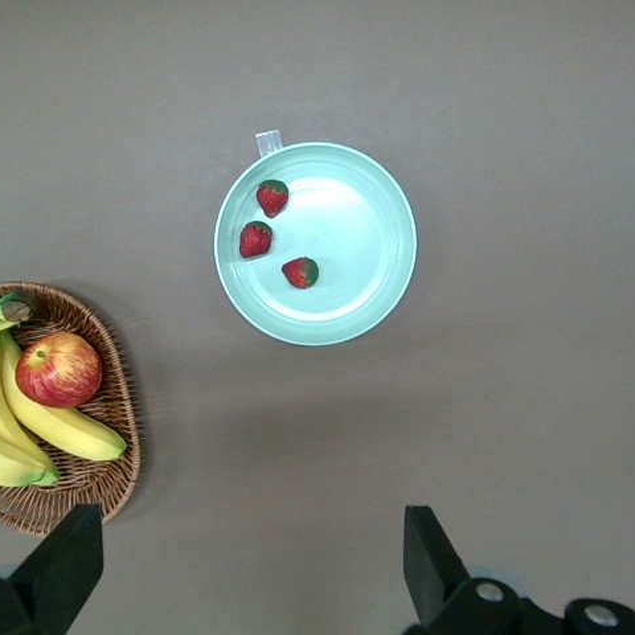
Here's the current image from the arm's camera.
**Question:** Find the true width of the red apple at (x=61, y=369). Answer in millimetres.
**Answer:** 76

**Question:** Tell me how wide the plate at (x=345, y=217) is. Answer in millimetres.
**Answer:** 197

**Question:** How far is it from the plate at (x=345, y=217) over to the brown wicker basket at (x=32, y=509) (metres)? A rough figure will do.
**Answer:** 0.46

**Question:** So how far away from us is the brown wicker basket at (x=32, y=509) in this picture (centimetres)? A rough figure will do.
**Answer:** 56

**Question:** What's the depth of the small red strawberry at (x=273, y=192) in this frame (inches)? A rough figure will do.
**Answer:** 20

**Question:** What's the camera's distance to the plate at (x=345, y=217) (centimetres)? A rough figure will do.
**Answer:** 52

